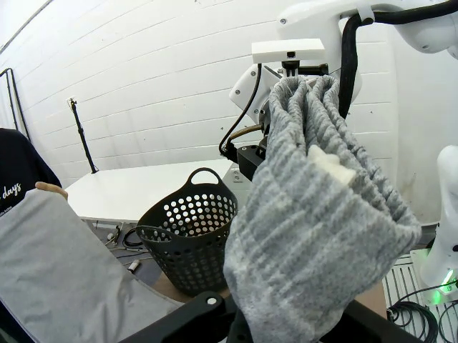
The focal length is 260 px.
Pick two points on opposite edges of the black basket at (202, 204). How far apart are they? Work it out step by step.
True span ≈ 22.5 cm
Opposite edges: (161, 268), (237, 207)
Apparent span = √((237 - 161)² + (268 - 207)²) = 97 px
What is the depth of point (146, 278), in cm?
187.5
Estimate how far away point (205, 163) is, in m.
1.441
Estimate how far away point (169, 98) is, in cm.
187.7
